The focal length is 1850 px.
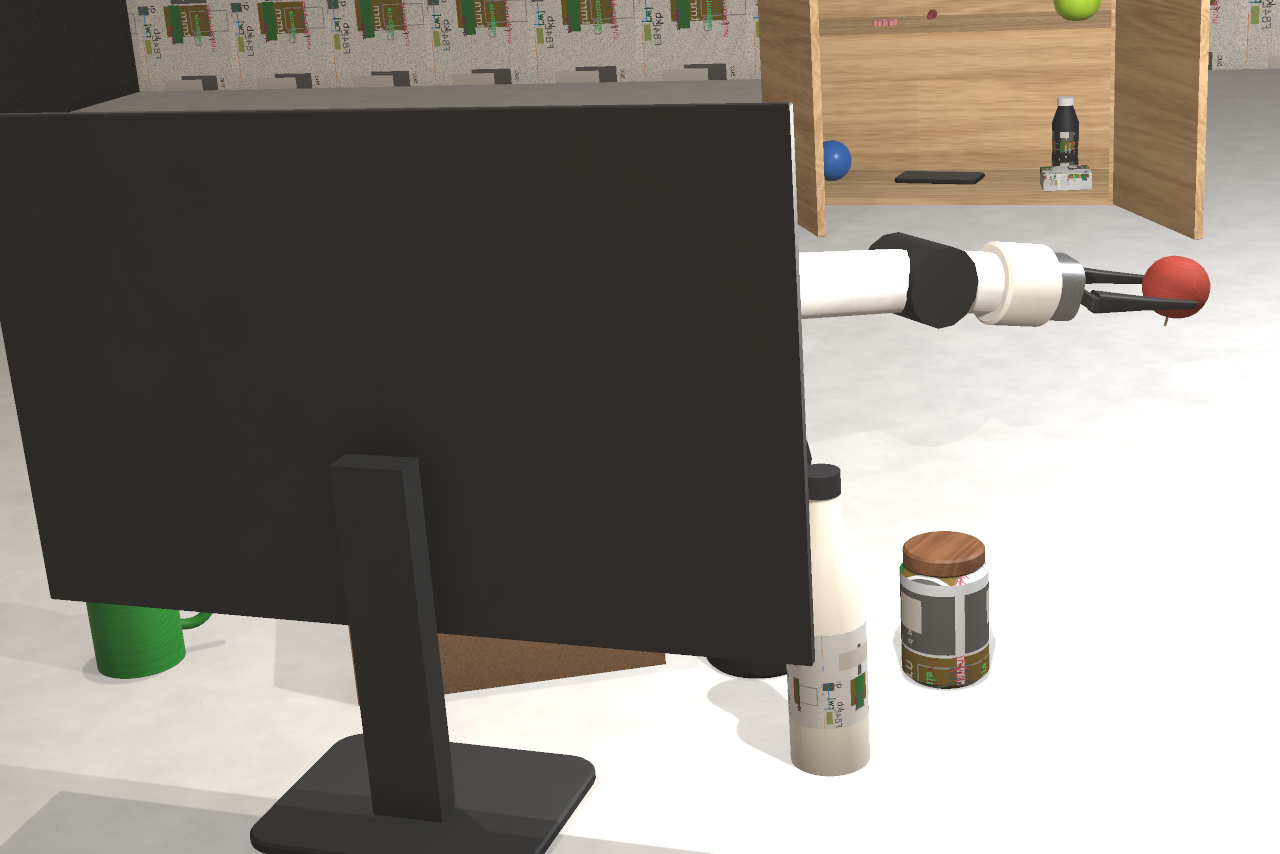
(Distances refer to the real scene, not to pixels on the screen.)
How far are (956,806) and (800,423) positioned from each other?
13.34 inches

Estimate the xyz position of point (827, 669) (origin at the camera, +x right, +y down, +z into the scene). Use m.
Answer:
(0.136, 0.176, 1.348)

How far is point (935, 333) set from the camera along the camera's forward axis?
2465 millimetres

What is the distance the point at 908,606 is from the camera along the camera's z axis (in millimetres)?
1487

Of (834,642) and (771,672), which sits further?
(771,672)

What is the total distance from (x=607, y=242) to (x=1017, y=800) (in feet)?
1.661

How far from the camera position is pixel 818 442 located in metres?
2.083

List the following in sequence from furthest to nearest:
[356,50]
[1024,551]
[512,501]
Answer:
1. [356,50]
2. [1024,551]
3. [512,501]

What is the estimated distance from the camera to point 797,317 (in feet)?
3.756

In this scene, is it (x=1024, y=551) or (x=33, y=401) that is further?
(x=1024, y=551)

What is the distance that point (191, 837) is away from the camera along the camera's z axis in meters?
1.353

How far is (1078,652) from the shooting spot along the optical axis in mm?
1542

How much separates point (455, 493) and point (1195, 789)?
1.864 feet

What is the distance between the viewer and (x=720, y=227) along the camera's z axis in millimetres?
1142

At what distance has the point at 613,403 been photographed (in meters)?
1.206

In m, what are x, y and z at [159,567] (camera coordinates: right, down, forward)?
(-0.356, 0.104, 1.372)

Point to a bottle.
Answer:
(840, 647)

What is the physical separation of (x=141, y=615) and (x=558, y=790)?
454 mm

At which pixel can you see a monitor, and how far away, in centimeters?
(419, 405), 125.4 centimeters
